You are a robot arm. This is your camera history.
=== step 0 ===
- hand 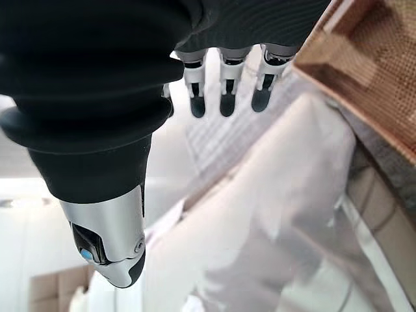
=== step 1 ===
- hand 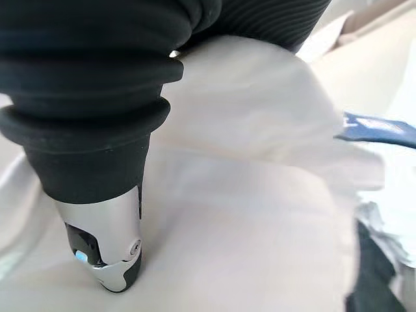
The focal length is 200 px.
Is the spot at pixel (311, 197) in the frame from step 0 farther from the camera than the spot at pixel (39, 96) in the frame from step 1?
yes
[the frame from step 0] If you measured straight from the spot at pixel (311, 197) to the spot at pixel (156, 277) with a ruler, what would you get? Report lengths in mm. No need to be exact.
481 millimeters
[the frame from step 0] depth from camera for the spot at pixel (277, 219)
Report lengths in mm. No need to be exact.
350 millimeters
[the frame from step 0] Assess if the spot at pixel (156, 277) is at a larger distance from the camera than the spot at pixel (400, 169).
yes
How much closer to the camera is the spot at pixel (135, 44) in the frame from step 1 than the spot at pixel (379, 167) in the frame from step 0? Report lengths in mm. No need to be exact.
310 millimeters
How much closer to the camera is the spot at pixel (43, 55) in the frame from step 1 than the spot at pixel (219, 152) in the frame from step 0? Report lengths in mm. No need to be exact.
961 millimeters
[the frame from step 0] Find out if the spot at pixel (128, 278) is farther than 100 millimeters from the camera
no
